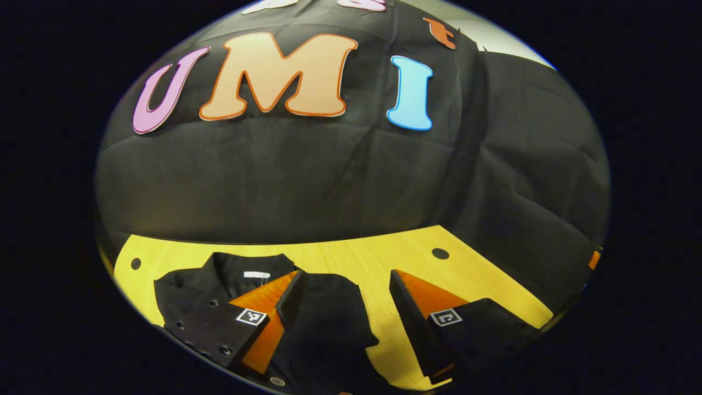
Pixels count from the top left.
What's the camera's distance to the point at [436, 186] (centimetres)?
About 56.1 cm.
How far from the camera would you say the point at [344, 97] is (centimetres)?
About 33.4 cm.
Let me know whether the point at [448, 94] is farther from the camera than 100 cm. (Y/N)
N.
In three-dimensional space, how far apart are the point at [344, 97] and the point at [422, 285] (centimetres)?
About 41.1 cm.
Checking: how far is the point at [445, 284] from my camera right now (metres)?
About 0.316 m.
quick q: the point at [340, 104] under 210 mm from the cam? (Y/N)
N.
